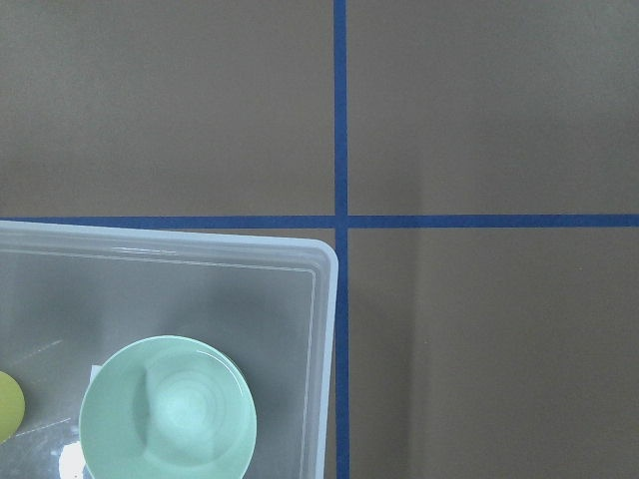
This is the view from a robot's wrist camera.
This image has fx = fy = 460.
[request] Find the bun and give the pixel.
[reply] This photo doesn't show any bun.
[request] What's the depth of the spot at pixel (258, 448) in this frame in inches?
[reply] Around 13.8 inches.
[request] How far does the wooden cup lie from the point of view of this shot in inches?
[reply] No wooden cup in view, so I can't say.
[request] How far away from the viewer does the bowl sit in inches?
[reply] That's 13.9 inches.
